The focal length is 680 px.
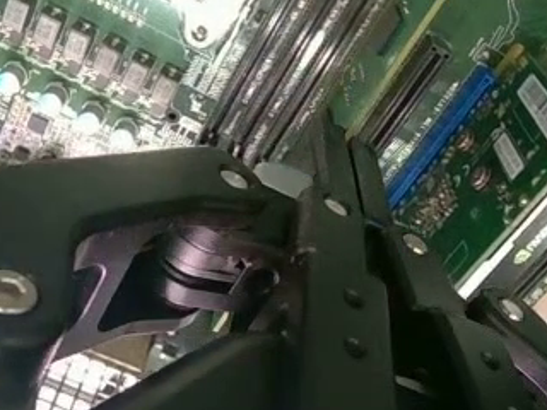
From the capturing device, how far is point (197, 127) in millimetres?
237

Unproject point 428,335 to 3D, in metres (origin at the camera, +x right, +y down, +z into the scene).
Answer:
(0.023, 0.020, 0.102)

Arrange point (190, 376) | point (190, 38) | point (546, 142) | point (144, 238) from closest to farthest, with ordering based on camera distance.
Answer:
point (190, 376) → point (144, 238) → point (546, 142) → point (190, 38)

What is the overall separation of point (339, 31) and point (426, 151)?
0.05 meters

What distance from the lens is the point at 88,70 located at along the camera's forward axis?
228mm

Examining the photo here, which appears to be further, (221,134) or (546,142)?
(221,134)

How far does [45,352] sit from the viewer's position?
72 mm

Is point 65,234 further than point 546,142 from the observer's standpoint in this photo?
No

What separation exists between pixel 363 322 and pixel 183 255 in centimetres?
3.5

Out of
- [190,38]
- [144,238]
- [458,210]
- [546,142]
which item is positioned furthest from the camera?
[190,38]

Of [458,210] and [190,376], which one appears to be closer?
[190,376]

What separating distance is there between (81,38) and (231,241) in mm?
128

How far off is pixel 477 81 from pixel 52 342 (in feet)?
0.58

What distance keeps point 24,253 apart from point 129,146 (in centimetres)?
16.4

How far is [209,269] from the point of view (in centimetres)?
11.3

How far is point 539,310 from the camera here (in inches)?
10.44

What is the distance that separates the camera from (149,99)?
232 mm

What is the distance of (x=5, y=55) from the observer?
227 mm

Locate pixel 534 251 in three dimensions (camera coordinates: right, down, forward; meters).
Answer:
(0.067, 0.012, 0.174)

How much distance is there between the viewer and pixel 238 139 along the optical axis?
236 millimetres

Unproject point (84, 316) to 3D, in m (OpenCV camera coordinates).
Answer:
(-0.027, 0.016, 0.097)

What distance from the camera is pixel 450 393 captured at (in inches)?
3.57
